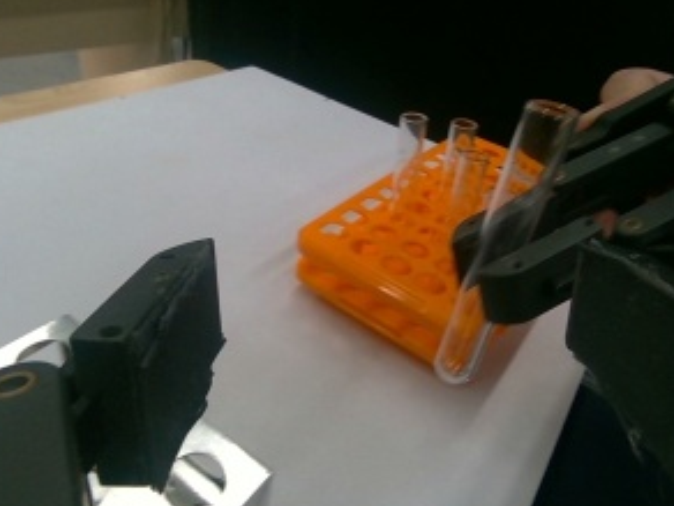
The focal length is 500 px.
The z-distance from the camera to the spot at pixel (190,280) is 9.0 cm.
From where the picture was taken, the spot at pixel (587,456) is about 25.8 cm away.
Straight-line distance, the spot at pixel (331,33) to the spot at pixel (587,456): 125.8 cm.
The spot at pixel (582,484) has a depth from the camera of 24.4 cm.
